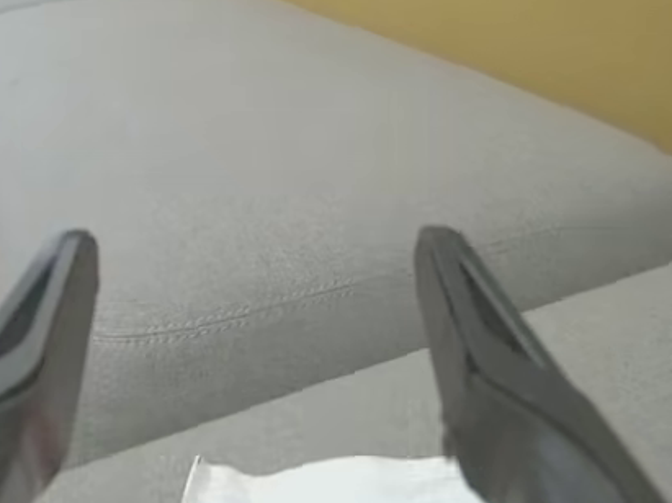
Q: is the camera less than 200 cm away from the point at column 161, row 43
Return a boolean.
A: true
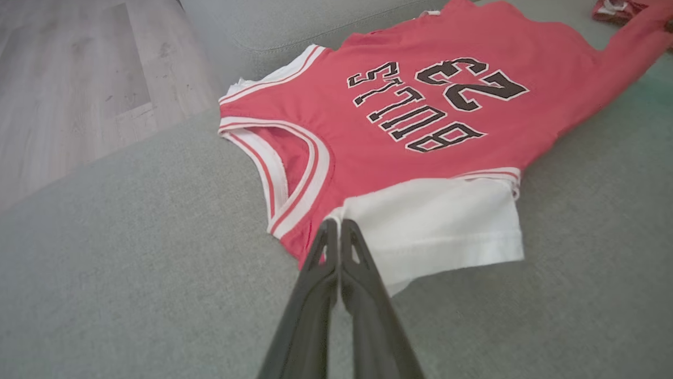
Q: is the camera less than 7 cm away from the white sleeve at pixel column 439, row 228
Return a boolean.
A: false
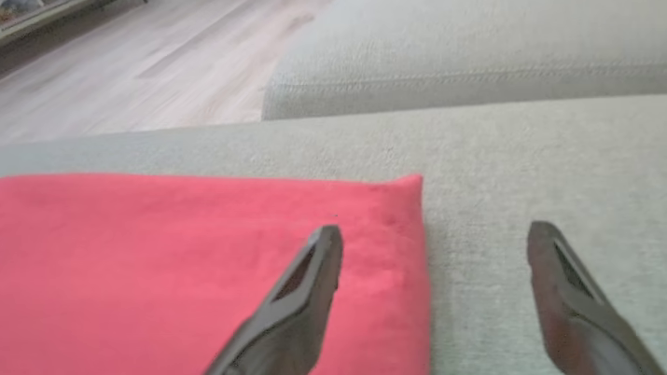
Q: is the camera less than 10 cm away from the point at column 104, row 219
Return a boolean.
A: false
